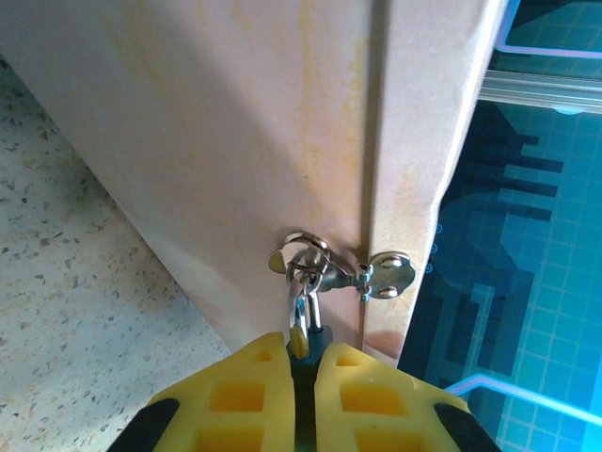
[request] Give me the range from the camera to the point at (390,184). In m, please.
[reply] Approximately 0.072 metres.
[request] Could you check if the padlock at (299,336) is closer to the camera than 0.066 metres? Reply YES or NO.
[reply] NO
[request] Compare the depth of the hasp at (388,274) and the point at (576,31); which is closer to the camera?
[reply] I'd say the hasp at (388,274).
[request] How far into the scene is the point at (190,153), counting from the camera (m)?
[reply] I'd say 0.090 metres.
[request] How far is the point at (15,319) from me, looking through this camera (m)?
[reply] Depth: 0.116 metres.
[request] Given the point at (382,391) and the point at (530,298), return the one farther from the camera.
[reply] Looks like the point at (530,298).
[request] Depth to the point at (510,260), please. In m, please.
[reply] About 0.618 metres from the camera.
